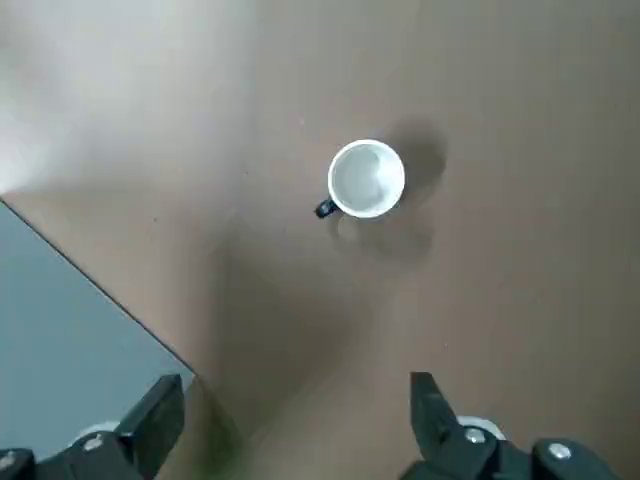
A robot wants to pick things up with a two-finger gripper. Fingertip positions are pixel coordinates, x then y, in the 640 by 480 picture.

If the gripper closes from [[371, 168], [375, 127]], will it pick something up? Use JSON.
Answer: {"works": true}

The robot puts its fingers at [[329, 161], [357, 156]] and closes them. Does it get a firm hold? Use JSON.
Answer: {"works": false, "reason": "slips"}

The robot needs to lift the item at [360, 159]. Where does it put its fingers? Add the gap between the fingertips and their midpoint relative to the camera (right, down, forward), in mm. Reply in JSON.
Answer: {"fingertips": [[353, 129], [359, 175]], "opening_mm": 60, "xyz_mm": [46, -116, 503]}

